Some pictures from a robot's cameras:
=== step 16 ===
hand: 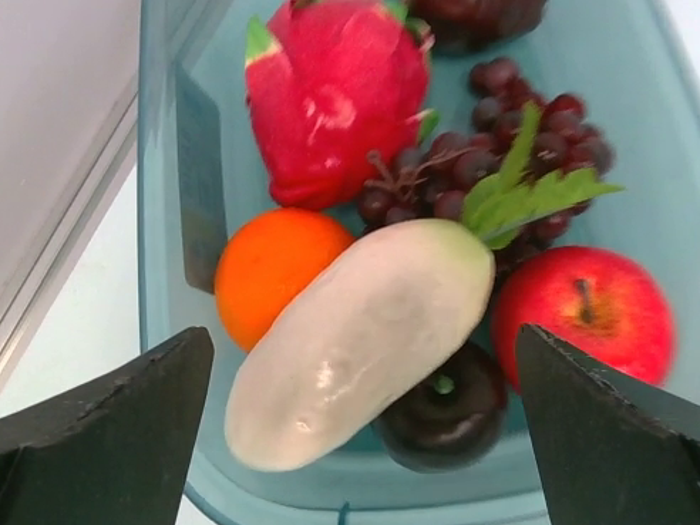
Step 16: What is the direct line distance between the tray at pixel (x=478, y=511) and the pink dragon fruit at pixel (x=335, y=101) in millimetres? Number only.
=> 182
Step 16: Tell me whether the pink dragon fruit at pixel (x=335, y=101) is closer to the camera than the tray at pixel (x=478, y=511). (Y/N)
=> N
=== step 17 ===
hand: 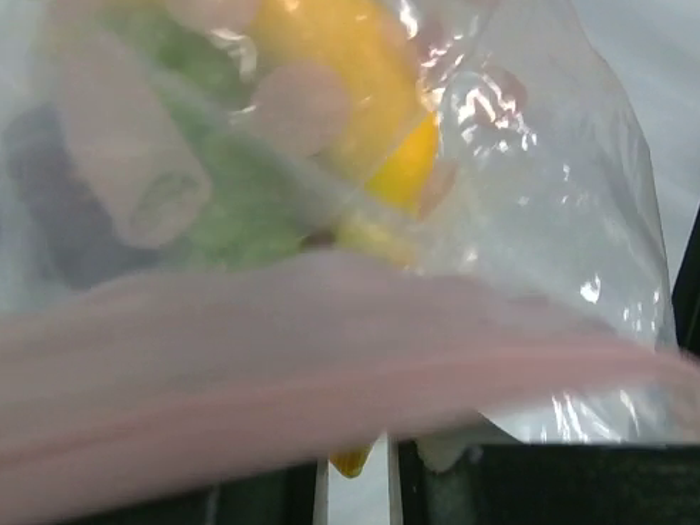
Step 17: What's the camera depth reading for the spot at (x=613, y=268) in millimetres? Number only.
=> 264
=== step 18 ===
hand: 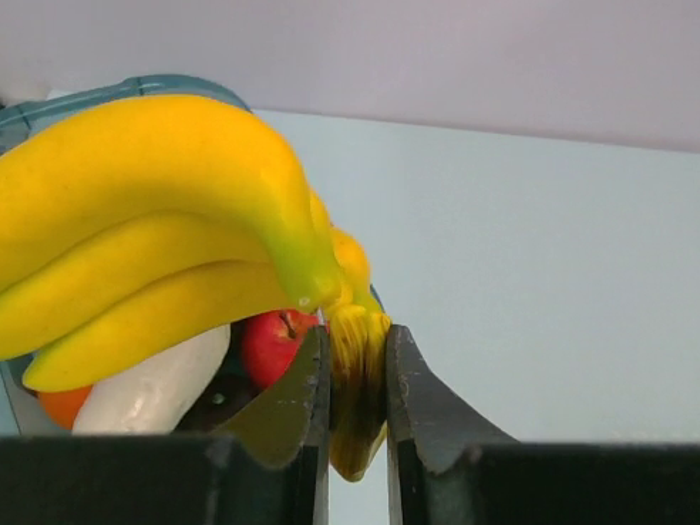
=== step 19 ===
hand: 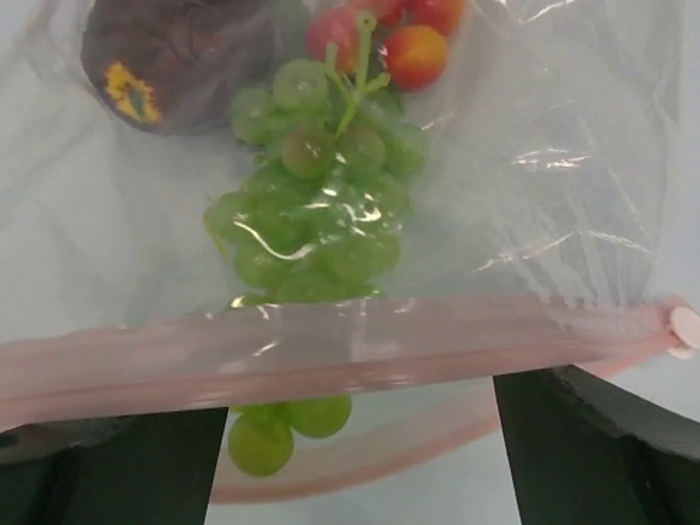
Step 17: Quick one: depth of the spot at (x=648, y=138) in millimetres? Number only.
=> 305
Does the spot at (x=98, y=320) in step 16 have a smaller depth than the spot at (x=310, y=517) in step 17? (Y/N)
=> N
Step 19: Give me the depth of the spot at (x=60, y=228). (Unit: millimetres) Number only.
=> 245
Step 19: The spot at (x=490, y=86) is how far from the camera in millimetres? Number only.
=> 215
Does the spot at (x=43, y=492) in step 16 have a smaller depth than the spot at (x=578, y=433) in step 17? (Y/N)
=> Y
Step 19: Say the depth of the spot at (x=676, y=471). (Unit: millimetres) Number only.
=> 60
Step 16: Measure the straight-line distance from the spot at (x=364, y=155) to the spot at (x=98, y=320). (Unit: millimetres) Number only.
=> 187
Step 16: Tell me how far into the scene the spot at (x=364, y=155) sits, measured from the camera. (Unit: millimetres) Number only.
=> 265
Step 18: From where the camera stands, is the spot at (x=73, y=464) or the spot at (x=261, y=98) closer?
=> spot at (x=73, y=464)
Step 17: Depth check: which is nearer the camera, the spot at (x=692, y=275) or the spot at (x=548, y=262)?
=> spot at (x=548, y=262)
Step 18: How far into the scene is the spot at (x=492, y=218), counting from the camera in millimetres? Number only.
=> 560
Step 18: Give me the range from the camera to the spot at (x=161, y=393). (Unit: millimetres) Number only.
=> 324
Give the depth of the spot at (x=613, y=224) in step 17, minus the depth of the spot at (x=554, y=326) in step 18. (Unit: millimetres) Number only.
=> -216
